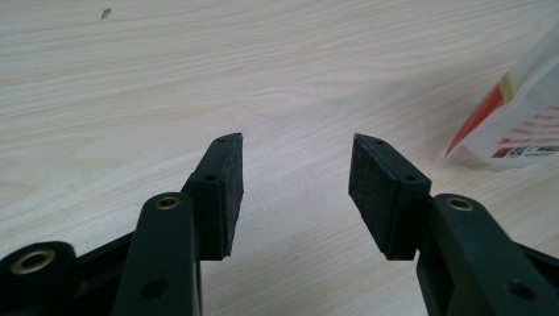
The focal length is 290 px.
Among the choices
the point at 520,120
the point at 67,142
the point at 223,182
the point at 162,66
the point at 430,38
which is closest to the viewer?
the point at 223,182

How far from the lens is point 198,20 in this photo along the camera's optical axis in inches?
9.10

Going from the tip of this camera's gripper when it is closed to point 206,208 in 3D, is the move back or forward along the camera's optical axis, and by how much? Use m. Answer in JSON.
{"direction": "back", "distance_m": 0.032}

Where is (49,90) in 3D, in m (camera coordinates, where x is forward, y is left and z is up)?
(0.177, 0.144, 0.042)

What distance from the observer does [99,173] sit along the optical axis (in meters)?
0.15

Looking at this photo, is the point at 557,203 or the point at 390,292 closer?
the point at 390,292

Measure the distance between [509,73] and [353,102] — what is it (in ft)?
0.29

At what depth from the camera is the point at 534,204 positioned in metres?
0.17

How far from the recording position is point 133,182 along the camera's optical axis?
15.1 centimetres

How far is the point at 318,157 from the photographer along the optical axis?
173 millimetres

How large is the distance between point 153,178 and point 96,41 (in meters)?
0.13

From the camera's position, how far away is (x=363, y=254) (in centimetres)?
14.4

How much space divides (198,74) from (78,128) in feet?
0.26

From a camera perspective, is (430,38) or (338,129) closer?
(338,129)

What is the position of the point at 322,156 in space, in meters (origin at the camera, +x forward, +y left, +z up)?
(0.174, -0.026, 0.001)

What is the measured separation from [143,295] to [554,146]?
20.7 centimetres

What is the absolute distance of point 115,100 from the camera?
17.9 centimetres

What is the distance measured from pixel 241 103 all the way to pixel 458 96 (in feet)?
0.54

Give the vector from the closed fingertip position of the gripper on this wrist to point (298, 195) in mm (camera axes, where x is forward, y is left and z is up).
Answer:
(46, -1, -19)

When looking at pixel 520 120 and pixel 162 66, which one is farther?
pixel 162 66

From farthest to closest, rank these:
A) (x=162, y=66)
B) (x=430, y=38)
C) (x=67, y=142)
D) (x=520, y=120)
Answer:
1. (x=430, y=38)
2. (x=162, y=66)
3. (x=67, y=142)
4. (x=520, y=120)

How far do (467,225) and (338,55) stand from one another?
0.19 metres

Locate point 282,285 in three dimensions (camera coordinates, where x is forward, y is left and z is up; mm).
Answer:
(132, -2, -59)

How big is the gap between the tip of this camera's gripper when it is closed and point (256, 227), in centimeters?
5.2

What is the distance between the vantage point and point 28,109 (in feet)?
0.55

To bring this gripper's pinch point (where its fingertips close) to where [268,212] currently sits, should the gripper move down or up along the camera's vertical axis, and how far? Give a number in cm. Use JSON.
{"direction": "down", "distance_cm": 2.7}

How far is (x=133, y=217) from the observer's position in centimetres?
14.2
